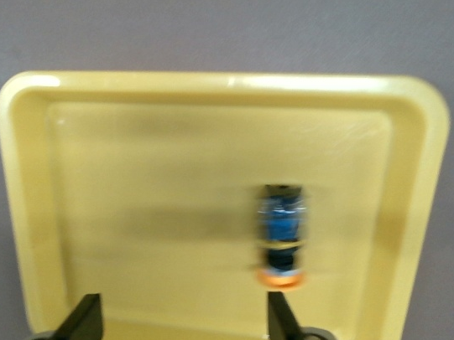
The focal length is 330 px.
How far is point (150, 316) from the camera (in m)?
0.323
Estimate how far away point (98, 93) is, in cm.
24.7
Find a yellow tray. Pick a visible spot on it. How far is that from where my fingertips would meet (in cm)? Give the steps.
Where the fingertips would meet: pixel (184, 301), depth ≈ 16.4 cm
Yellow tray: pixel (138, 172), depth ≈ 28.1 cm
Forward = object depth - fingertip depth = 28.1 - 16.4 = 11.7 cm
Right of the fingertips ≈ -4.8 cm
Down from the fingertips ≈ -7.0 cm
Distance = √(forward² + right² + down²) = √(11.7² + (-4.8)² + (-7.0)²) = 14.5 cm
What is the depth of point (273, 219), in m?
0.248
